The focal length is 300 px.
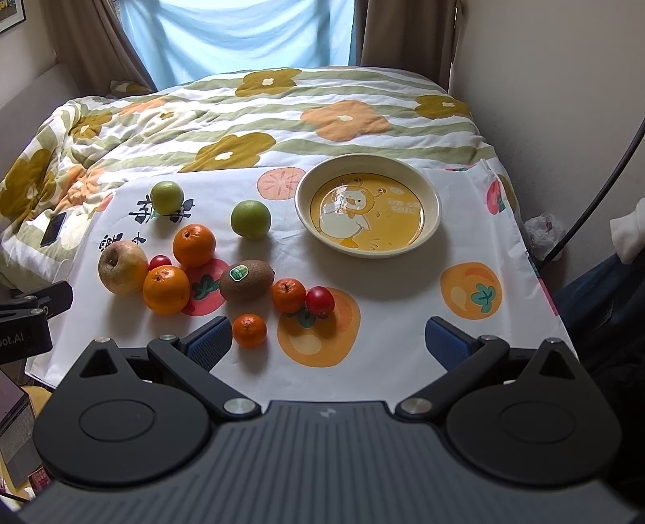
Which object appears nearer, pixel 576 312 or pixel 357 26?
pixel 576 312

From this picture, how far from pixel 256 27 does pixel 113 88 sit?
93.8 centimetres

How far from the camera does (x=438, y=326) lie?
4.62 inches

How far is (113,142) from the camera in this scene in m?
0.935

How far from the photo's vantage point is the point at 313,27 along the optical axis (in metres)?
1.303

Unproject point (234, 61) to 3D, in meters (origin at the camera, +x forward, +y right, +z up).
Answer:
(1.394, -0.510, 1.045)

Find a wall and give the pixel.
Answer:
[564, 81]

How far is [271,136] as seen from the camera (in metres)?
0.867

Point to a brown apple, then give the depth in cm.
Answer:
(122,267), 30.6 cm

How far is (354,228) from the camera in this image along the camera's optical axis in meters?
0.402

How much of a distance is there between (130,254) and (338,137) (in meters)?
0.711

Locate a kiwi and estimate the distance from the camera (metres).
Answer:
(245,279), 0.321 metres

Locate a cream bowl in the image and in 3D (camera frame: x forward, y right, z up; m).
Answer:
(431, 209), at (0.401, 0.147, 0.054)

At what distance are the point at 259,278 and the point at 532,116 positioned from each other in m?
1.025

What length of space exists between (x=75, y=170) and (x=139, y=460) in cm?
124.9

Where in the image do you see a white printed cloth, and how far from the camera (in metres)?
[395, 322], 0.326 metres

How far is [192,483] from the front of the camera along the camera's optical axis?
0.034 m

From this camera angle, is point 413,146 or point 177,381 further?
point 413,146

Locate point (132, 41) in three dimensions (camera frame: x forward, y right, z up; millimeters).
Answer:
(1158, -1122, 1197)

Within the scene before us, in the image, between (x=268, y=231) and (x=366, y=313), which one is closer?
(x=366, y=313)

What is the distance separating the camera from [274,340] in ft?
1.031

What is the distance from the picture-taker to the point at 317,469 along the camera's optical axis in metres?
0.040
